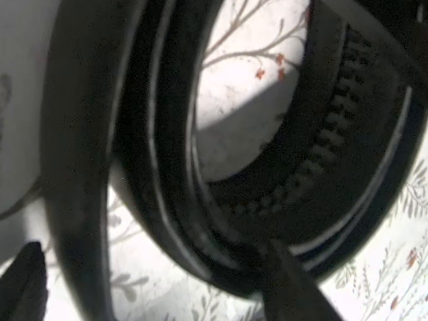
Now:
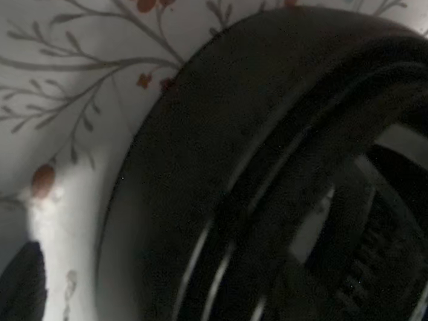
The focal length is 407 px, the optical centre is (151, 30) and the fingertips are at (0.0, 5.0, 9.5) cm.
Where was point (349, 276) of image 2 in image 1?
[323, 129]
